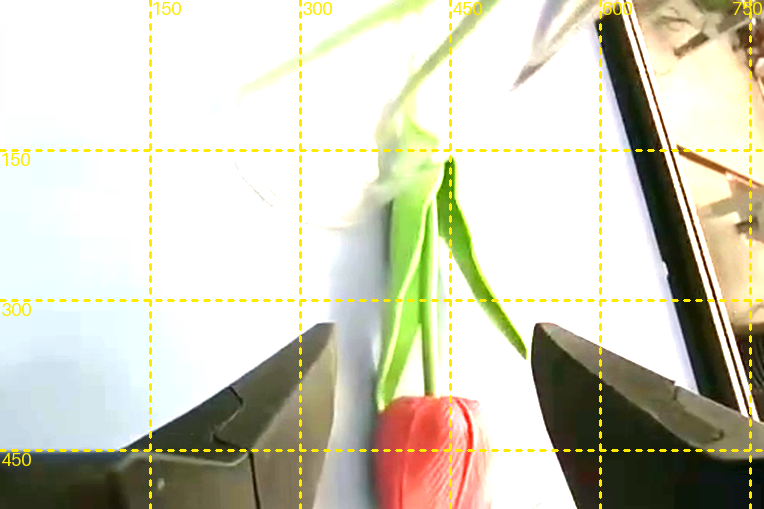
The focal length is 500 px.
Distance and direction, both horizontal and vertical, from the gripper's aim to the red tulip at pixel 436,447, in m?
You point straight at the red tulip at pixel 436,447 after moving 0.001 m left and 0.032 m down.
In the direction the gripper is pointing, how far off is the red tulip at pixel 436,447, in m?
Along the tool axis, the red tulip at pixel 436,447 sits beyond the tool tip by 0.006 m.
